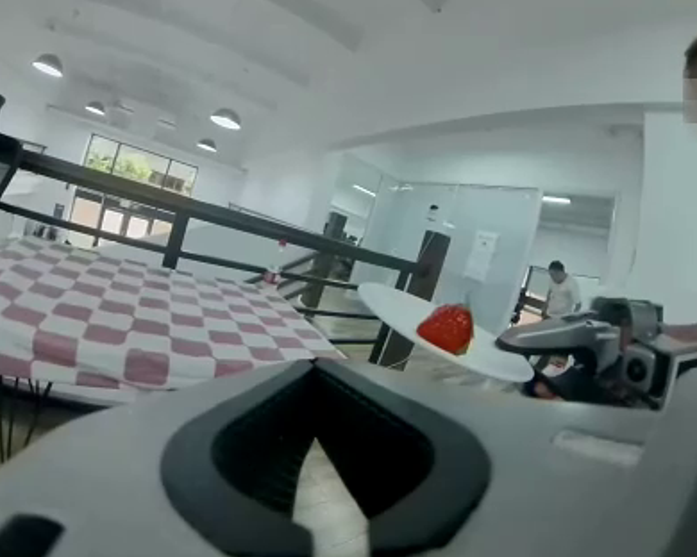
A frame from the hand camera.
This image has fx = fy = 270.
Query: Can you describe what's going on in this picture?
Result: This is a bright indoor space with white walls, dark railings and a table covered by a checked cloth. Near the camera, a gripper holds a white plate with a red item on it. A person in a light top is standing in the background on the right.
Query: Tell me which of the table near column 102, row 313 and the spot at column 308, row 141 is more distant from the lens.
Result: spot at column 308, row 141
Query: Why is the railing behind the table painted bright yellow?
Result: It isn't yellow; it's dark, close to black.
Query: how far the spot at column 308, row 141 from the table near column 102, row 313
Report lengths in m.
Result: 3.92
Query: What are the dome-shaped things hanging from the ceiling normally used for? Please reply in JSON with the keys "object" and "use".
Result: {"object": "pendant lamp", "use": "lighting up a room from above"}
